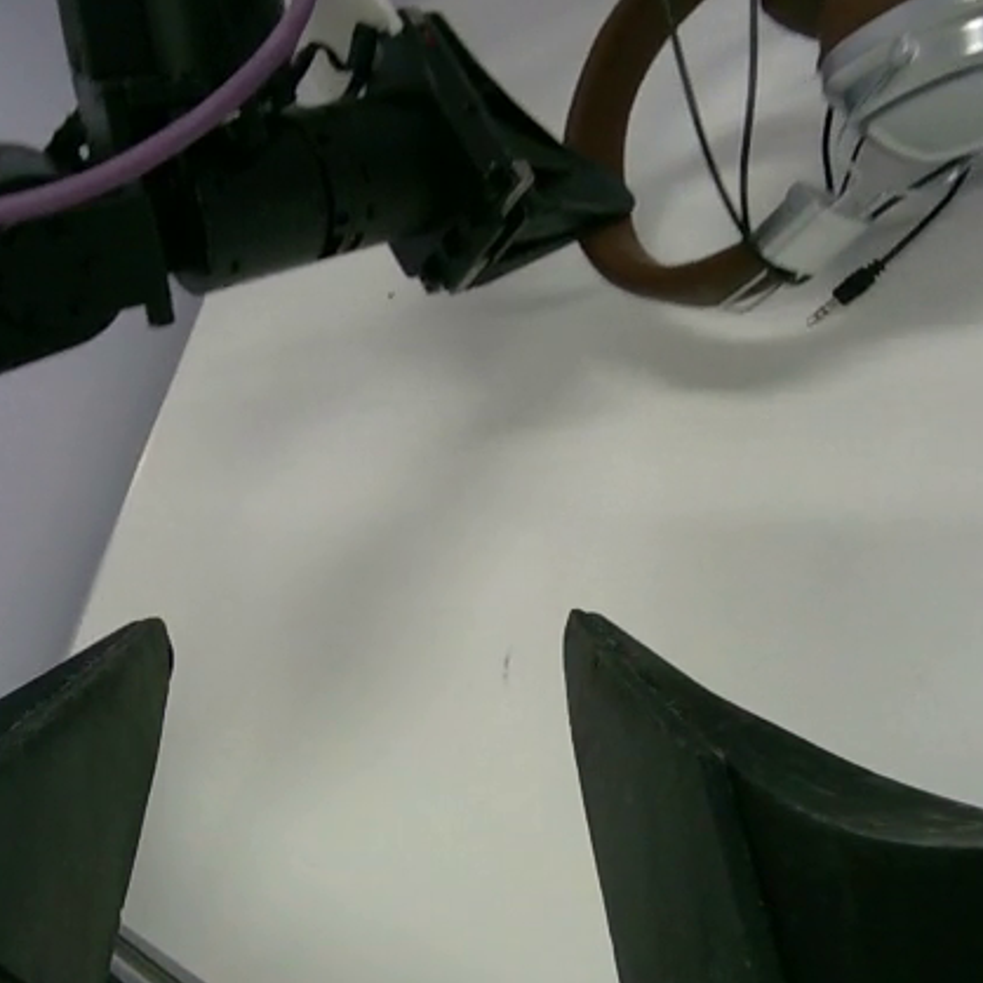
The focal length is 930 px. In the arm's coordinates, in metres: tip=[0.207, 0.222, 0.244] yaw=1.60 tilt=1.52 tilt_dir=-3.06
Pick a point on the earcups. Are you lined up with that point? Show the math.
Earcups: at (958, 67)
Where the gripper would land if it went straight down: (892, 890)
Error right in the picture ≈ 0.115 m
Error up in the picture ≈ 0.181 m
Picture right, in the arm's axes = (cos(yaw), sin(yaw)) = (cos(1.60), sin(1.60)) = (-0.029, 1.000)
Picture up, in the arm's axes = (-sin(yaw), cos(yaw)) = (-1.000, -0.029)
Move = error right · picture right + error up · picture up = 0.115 · (-0.029, 1.000) + 0.181 · (-1.000, -0.029) = (-0.184, 0.110) m
Target = tip + move = (0.207, 0.222) + (-0.184, 0.110) = (0.023, 0.332) m
Distance to move = √((-0.184)² + 0.110²) = 0.214 m
Lined up (within 0.02 m)? 0.214 ≥ 0.02, so no
